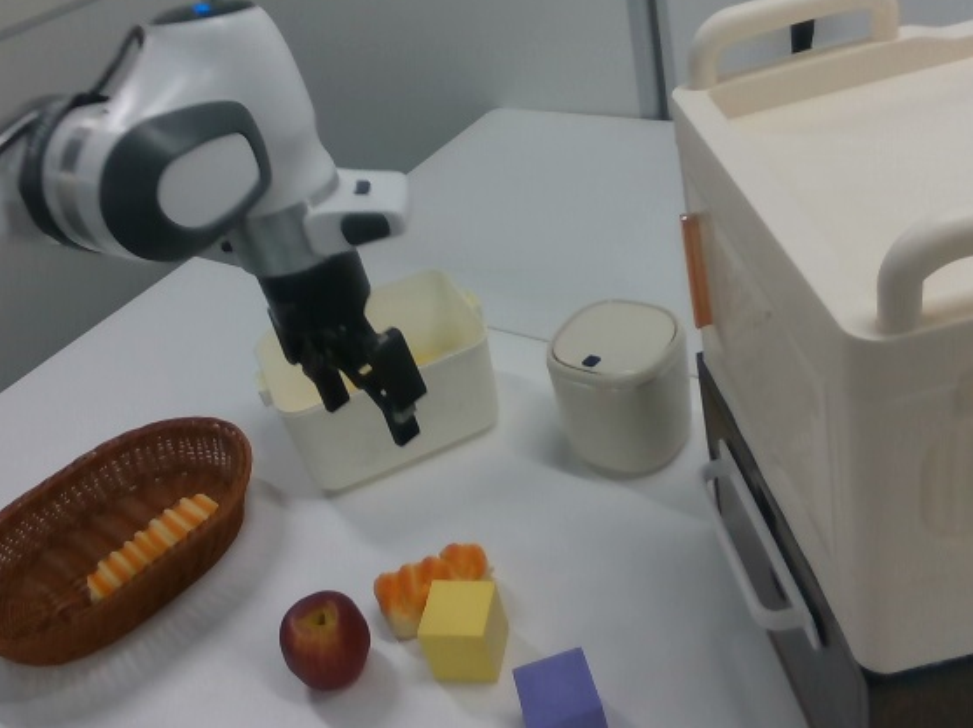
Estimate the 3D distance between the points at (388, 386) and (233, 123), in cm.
22.2
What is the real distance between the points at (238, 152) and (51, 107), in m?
0.14
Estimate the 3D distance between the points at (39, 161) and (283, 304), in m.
0.19
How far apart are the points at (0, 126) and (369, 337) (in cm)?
28.1
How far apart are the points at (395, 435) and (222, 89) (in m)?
0.29
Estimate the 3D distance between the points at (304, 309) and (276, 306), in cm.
2.3
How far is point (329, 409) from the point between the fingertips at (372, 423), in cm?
4.5
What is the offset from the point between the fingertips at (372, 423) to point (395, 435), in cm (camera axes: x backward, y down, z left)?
4.6, 0.4, -2.1
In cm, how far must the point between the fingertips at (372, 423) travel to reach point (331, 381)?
5.1
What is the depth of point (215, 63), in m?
0.64
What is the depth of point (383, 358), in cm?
74.7
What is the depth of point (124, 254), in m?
0.64
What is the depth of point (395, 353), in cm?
75.4
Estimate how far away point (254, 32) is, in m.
0.66
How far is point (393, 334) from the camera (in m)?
0.75
